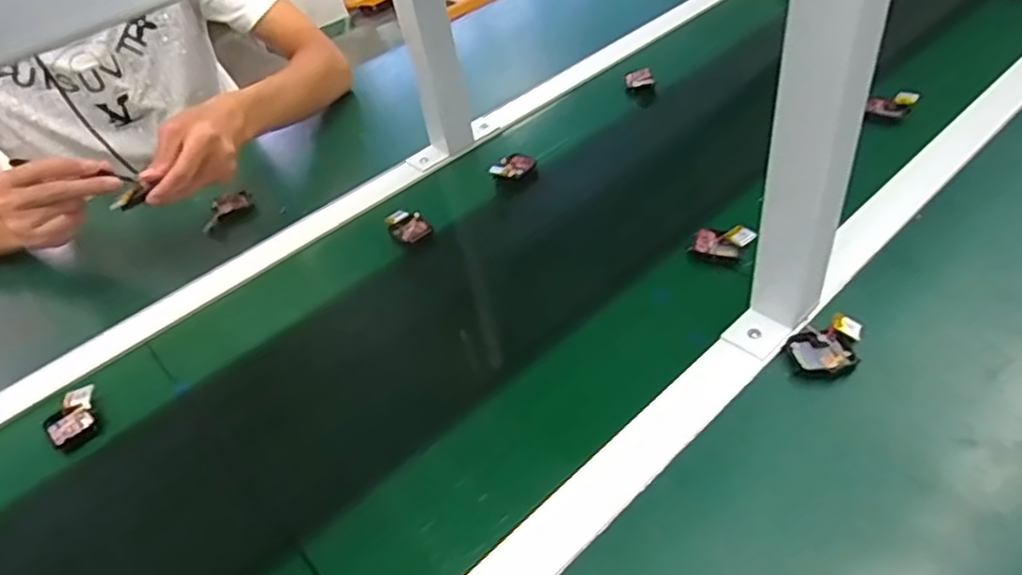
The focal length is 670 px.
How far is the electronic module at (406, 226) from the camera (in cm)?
69.9
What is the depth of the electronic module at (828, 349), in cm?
50.6
